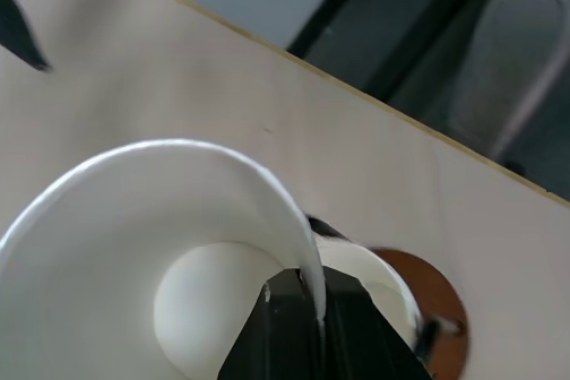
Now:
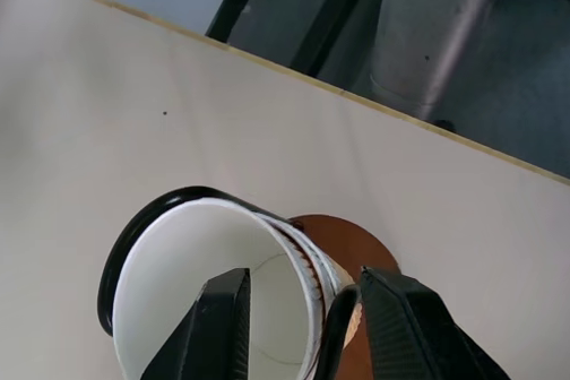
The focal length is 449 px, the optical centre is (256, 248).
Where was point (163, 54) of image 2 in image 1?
[264, 74]
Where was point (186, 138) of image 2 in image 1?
[275, 154]
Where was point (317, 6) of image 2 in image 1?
[398, 35]
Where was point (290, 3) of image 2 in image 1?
[371, 29]
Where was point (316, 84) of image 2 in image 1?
[405, 119]
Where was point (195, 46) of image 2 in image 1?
[296, 70]
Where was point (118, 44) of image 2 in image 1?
[223, 59]
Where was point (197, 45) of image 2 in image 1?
[298, 70]
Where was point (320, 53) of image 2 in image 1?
[395, 81]
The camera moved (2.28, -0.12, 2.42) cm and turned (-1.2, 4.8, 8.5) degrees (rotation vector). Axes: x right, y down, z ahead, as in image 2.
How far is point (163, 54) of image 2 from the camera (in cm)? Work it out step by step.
Same point in image 1: (264, 74)
Lens distortion: small
With the camera's turn undone = (264, 74) rotated by (1.2, -4.8, -8.5) degrees = (200, 66)
Disparity in x = 200 - 163 = 37 px
Pixels from centre = 200 - 256 = -56 px
Depth = (focal length · move right - pixels from centre · move ahead) / disparity = (449 · 2.28 - (-56) · 2.42) / 37 = (1023.72 - (-135.52)) / 37 = 1159.24 / 37 = 31.3 cm
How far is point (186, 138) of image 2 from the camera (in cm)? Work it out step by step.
Same point in image 1: (275, 154)
Lens distortion: small
With the camera's turn undone = (275, 154) rotated by (1.2, -4.8, -8.5) degrees = (223, 145)
Disparity in x = 223 - 186 = 37 px
Pixels from centre = 223 - 256 = -33 px
Depth = (focal length · move right - pixels from centre · move ahead) / disparity = (449 · 2.28 - (-33) · 2.42) / 37 = (1023.72 - (-79.86)) / 37 = 1103.58 / 37 = 29.8 cm
